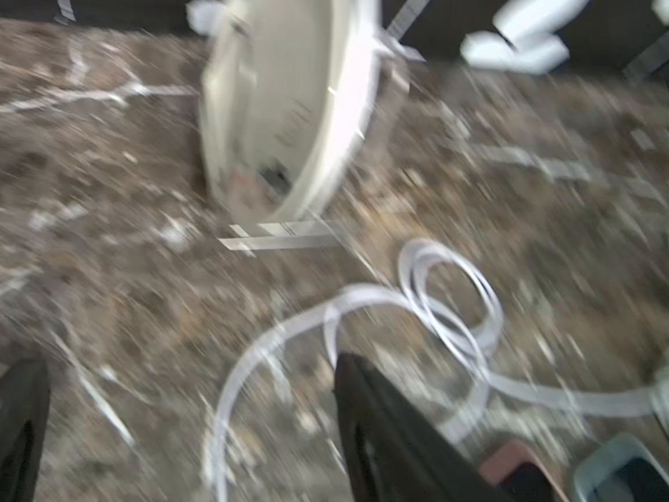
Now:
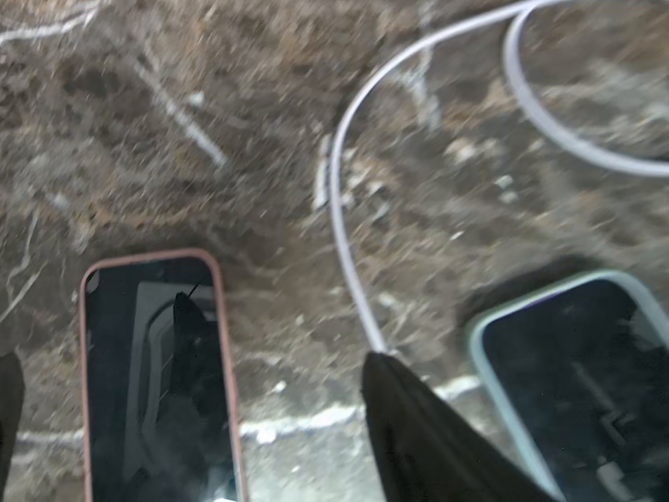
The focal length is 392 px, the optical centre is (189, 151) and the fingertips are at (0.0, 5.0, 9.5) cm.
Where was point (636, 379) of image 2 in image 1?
out of view
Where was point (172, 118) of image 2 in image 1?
[88, 394]
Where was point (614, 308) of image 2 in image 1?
out of view
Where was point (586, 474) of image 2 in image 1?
out of view
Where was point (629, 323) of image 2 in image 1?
out of view
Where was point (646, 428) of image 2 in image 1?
out of view
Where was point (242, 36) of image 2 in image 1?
[149, 313]
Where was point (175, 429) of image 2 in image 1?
out of view
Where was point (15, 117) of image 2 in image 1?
out of view
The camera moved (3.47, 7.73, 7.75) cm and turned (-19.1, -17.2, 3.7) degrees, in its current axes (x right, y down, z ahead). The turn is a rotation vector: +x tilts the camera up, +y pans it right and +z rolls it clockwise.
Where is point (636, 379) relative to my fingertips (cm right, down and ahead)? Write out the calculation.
Match in image 1: out of view, so can't triangulate
Depth ≈ 15.9 cm
Right of the camera ≈ 18.2 cm
Down from the camera ≈ 8.7 cm
From the fingertips = (right, down, depth) - fingertips = (18.2, 8.7, 15.9) - (0.0, 5.0, 9.5) = (18.2, 3.7, 6.4) cm
Would closing now pinch that exact spot? no
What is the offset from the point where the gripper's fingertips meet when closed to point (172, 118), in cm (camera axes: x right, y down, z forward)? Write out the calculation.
Match in image 1: (88, 394)
Lens distortion: small, but non-square pixels can throw off triangulation
Depth ≈ 23.4 cm
Right of the camera ≈ -1.0 cm
Down from the camera ≈ -1.8 cm
From the fingertips = (right, down, depth) - fingertips = (-1.0, -1.8, 23.4) - (0.0, 5.0, 9.5) = (-1.0, -6.8, 13.9) cm
Would closing now pinch that exact spot? no
